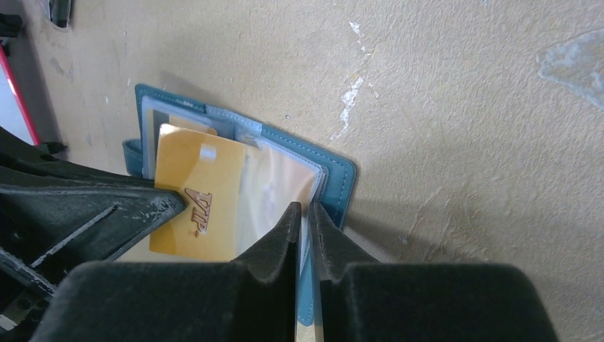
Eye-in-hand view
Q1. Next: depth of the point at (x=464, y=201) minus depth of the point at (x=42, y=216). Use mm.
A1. roughly -49 mm

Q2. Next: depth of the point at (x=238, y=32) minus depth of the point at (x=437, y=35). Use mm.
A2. roughly 56 mm

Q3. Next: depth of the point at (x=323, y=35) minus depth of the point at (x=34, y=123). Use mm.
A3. roughly -275 mm

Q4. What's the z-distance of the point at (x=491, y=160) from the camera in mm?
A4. roughly 103 mm

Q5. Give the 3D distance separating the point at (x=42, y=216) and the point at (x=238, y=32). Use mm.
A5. roughly 141 mm

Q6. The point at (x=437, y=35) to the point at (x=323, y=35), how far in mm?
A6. roughly 47 mm

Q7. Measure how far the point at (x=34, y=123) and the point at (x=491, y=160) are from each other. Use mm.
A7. roughly 524 mm

